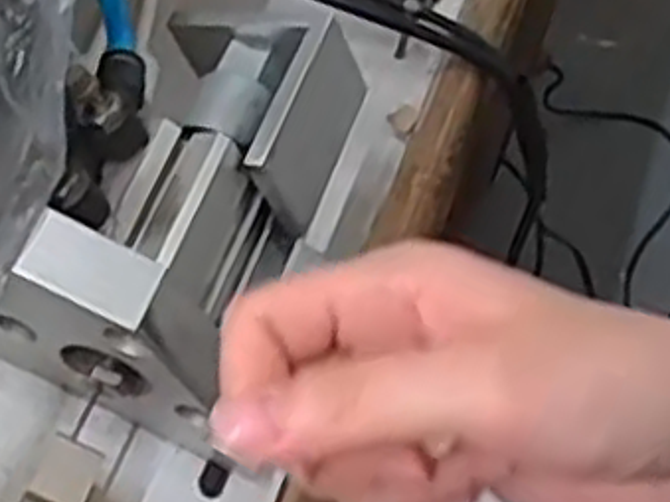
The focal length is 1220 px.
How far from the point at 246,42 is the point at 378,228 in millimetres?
89

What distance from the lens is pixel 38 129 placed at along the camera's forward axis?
314mm

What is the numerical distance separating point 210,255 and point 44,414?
0.237 feet

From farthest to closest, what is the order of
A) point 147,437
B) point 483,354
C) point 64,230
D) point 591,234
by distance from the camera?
point 591,234 → point 147,437 → point 64,230 → point 483,354

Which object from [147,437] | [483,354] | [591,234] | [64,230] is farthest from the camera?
[591,234]

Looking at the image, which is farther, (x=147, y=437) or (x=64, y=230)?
(x=147, y=437)

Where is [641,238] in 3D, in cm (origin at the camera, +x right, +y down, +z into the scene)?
(32.3, -1.4, 131.3)

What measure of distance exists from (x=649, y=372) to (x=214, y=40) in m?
0.191

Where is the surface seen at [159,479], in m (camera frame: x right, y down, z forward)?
(-0.053, 0.069, 0.370)

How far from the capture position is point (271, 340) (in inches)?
11.30

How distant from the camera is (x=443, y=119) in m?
0.465

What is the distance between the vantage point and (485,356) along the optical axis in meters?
0.264

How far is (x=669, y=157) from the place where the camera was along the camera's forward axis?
1.368 m

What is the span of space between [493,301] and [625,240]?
42.06 inches

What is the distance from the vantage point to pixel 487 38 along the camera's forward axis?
0.488 metres

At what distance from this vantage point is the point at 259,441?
257mm

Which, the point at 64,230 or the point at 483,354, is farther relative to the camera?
the point at 64,230

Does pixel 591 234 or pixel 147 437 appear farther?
pixel 591 234

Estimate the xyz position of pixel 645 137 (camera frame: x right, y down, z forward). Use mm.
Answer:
(346, -127, 1386)

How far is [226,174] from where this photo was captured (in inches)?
13.77

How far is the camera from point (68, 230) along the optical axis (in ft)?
1.037

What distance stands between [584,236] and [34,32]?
1.060 m

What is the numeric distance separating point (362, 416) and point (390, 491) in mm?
39
